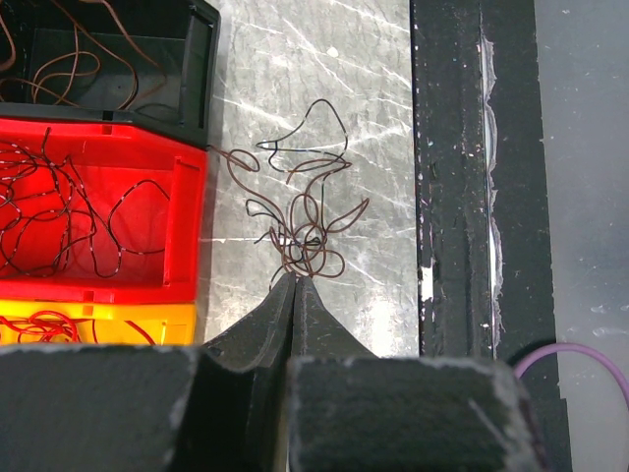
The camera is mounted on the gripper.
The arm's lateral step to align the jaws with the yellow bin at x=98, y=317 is 13.5 centimeters left.
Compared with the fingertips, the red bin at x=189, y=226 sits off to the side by 9.2 centimeters left.
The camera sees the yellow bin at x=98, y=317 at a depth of 25.0 centimeters.
